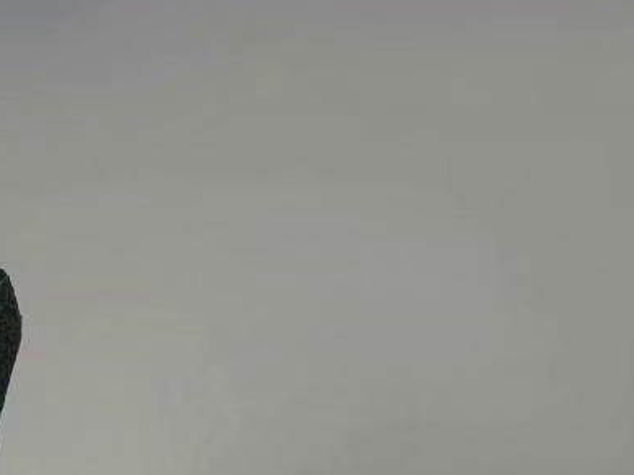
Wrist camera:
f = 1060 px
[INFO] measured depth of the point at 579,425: 0.25 m
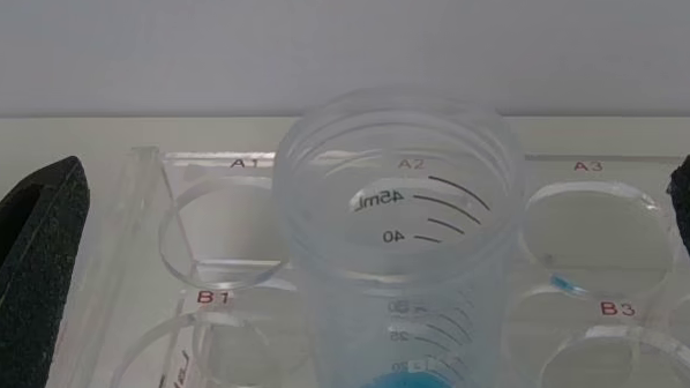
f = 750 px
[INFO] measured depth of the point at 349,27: 0.26 m
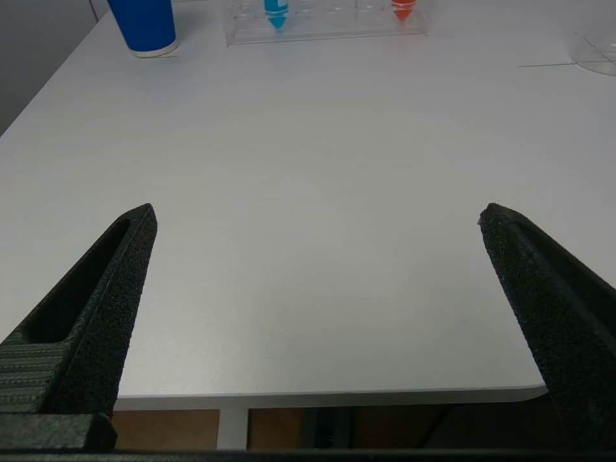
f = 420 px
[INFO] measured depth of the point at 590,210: 0.29 m
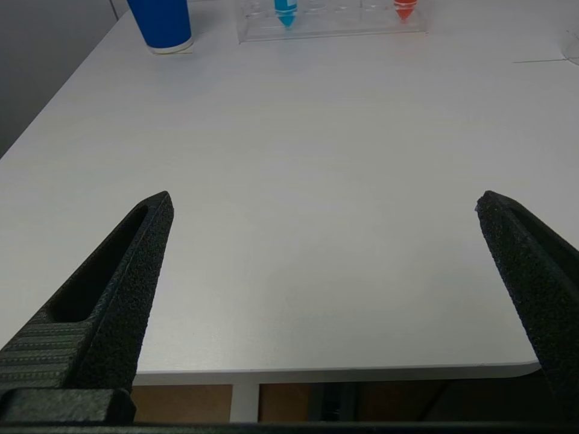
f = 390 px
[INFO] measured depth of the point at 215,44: 0.51 m
